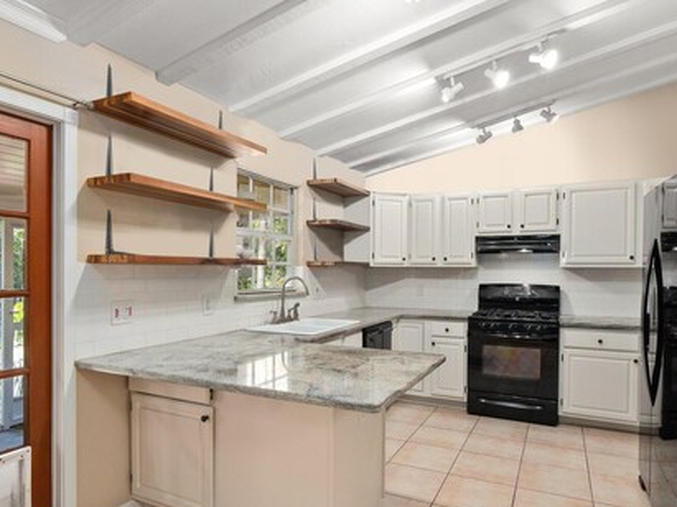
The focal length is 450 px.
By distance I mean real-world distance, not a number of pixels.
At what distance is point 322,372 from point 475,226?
303 centimetres

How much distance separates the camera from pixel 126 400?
2403 mm

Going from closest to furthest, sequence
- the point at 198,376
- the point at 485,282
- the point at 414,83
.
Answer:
the point at 198,376
the point at 414,83
the point at 485,282

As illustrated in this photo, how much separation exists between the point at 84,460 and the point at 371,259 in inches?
124

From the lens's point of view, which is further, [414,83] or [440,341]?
[440,341]

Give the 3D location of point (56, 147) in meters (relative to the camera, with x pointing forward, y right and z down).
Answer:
(2.16, -1.34, -0.50)

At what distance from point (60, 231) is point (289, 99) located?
1.69 meters

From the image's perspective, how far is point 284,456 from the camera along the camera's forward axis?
1980 mm

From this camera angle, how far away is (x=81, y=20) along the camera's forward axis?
203cm

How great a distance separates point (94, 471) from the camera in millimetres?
2234

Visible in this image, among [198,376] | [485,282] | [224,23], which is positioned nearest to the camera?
[198,376]

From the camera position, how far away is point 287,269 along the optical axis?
398 cm

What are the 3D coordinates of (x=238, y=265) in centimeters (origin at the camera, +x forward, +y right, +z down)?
(315, -70, 9)

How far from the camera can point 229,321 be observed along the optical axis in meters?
3.18

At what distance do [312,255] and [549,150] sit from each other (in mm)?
2612

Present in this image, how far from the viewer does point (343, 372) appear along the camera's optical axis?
193 centimetres

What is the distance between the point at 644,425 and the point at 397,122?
110 inches

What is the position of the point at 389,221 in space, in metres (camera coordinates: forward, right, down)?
(4.76, 0.54, -0.33)

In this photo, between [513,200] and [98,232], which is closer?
[98,232]

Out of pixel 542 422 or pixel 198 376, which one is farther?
pixel 542 422

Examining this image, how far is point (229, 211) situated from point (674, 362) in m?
2.69

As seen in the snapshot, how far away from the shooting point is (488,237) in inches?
175

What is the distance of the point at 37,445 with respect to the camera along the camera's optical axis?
2.07 meters
